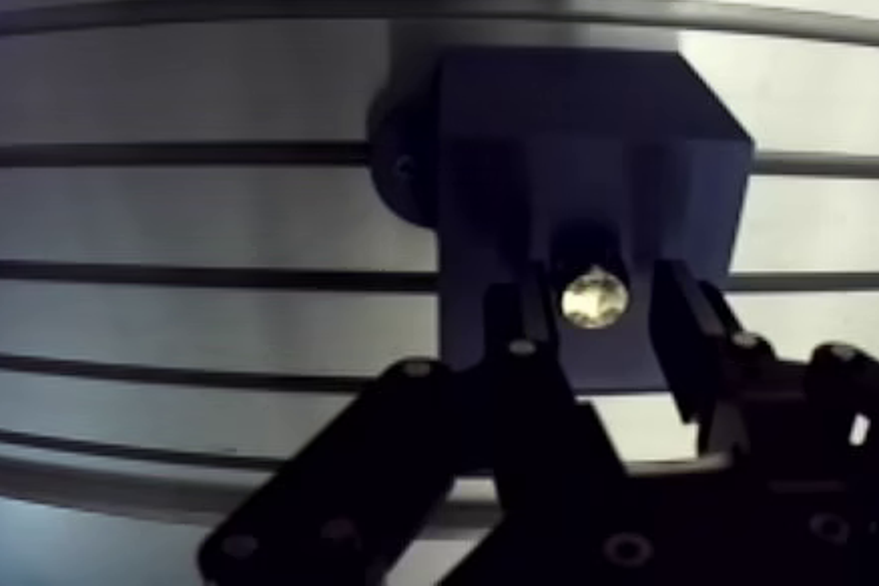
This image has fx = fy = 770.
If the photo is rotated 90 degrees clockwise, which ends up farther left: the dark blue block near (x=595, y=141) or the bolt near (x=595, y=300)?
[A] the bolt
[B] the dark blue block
[A]
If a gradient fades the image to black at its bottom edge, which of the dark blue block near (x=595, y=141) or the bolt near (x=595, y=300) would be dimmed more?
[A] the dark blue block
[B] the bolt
[B]
